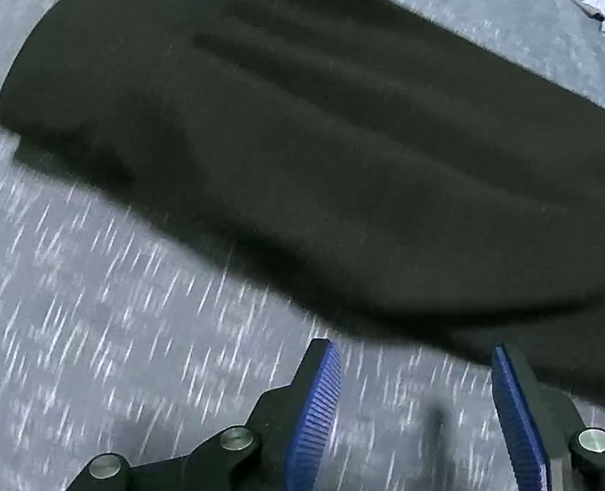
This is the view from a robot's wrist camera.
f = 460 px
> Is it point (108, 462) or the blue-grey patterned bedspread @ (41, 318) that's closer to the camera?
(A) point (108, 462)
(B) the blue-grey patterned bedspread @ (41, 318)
A
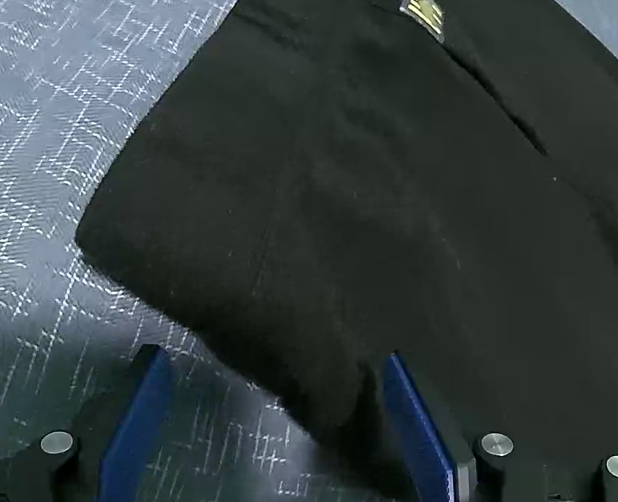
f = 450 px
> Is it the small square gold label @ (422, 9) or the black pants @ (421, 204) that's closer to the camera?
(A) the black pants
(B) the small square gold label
A
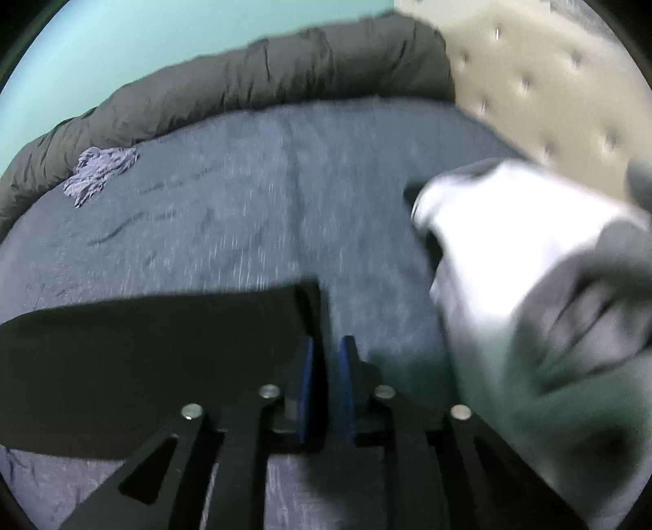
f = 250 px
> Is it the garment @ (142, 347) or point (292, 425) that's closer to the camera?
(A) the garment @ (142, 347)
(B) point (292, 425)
B
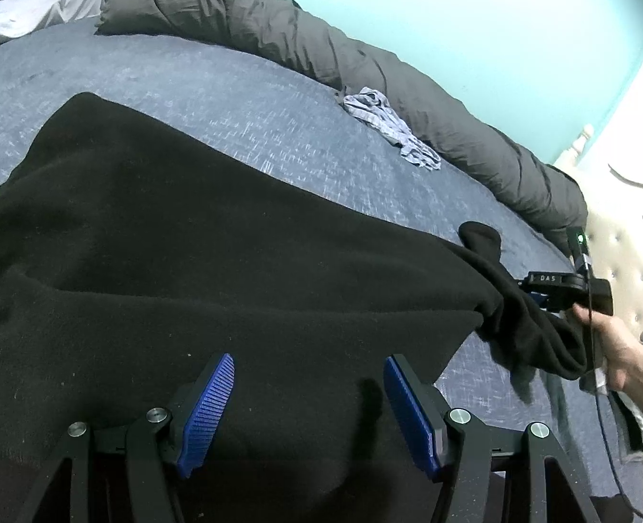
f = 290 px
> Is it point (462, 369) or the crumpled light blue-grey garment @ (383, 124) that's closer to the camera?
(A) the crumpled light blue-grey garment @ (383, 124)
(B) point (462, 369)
B
